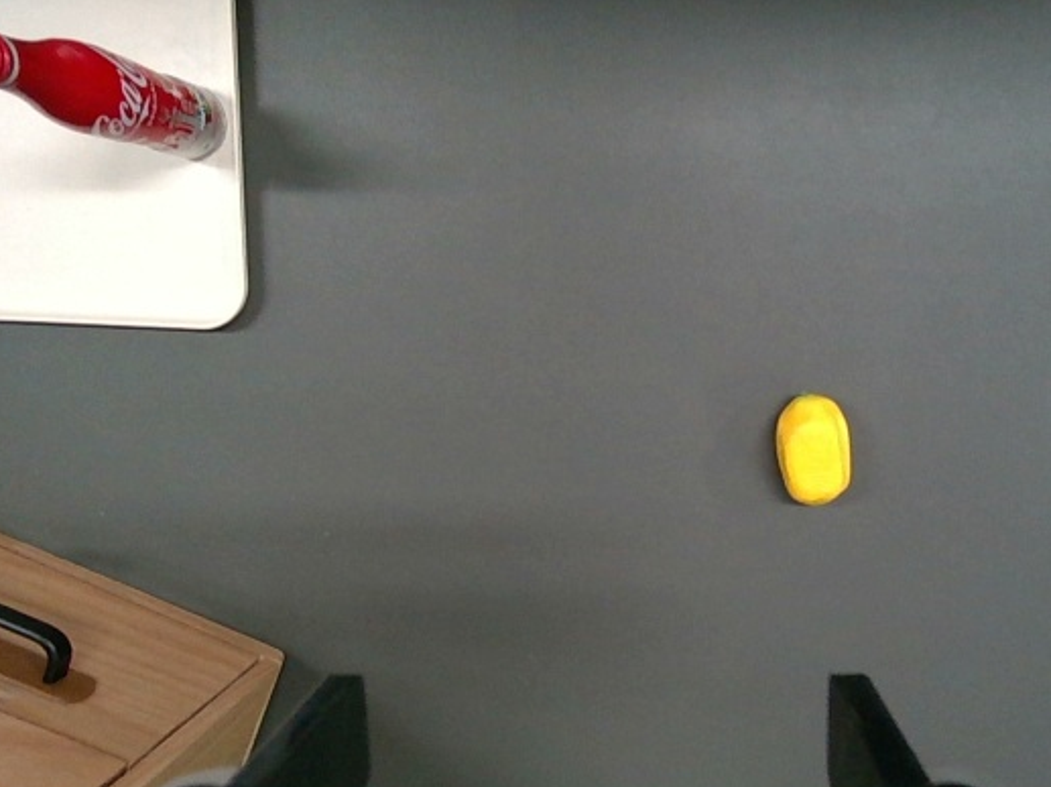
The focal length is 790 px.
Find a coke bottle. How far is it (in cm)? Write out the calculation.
Location: (106, 98)
Endpoints: (83, 133), (110, 52)
Span in the image = sqrt((110 - 83)^2 + (133 - 52)^2) = 85 px
Real span: about 5.1 cm
Depth = focal length * real span / span in the image = 790 * 5.1 / 85 = 47.4 cm
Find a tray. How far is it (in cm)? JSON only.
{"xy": [102, 236], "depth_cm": 58.2}
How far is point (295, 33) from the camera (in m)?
0.55
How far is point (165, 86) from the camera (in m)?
0.51
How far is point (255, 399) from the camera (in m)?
0.60
